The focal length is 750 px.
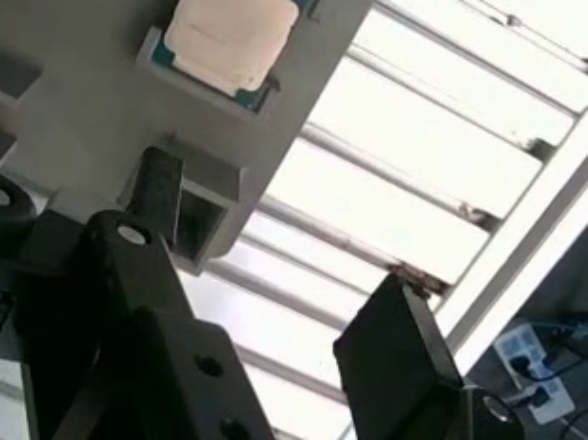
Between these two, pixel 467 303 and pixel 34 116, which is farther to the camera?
pixel 467 303

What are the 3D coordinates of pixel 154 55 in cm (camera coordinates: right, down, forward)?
(-5.6, -6.5, 30.0)

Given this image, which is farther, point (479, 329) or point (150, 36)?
point (479, 329)

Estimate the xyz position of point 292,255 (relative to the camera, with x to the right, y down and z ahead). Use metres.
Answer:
(-0.001, 0.018, 0.361)

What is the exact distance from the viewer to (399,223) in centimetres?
35.7

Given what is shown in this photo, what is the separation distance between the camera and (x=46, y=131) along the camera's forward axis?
32.0 centimetres

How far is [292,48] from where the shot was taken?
31.1cm

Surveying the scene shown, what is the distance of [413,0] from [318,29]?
4.1 centimetres

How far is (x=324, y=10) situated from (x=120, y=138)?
10.1 cm

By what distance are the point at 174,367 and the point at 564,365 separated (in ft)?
4.551

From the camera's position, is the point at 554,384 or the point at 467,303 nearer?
the point at 467,303

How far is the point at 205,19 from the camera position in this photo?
0.958ft

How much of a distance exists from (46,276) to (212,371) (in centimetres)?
3.1

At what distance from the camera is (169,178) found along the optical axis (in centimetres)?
13.9

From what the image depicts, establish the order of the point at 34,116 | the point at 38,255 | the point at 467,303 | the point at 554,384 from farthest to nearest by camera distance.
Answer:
1. the point at 554,384
2. the point at 467,303
3. the point at 34,116
4. the point at 38,255

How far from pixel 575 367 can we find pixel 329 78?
121.4cm

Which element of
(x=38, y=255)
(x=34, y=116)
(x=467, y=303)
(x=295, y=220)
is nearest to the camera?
(x=38, y=255)

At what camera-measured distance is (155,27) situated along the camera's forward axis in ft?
0.967

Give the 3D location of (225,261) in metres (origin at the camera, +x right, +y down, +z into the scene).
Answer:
(-0.033, 0.020, 0.361)

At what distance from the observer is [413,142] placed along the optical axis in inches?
13.43

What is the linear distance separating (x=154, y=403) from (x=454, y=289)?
0.309 meters

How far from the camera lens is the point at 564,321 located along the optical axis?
4.372 ft

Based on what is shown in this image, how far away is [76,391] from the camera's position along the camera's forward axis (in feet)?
0.328
